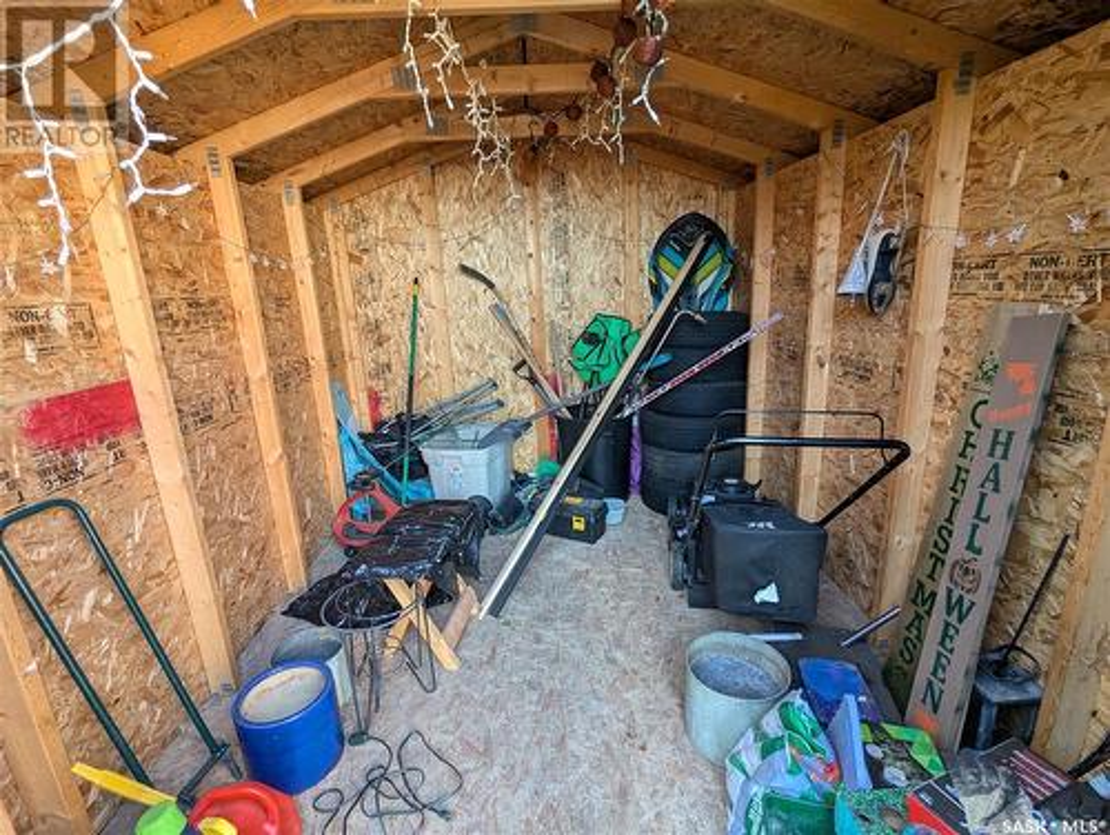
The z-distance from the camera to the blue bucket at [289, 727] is 5.0 feet.
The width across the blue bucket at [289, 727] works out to 0.9 feet.
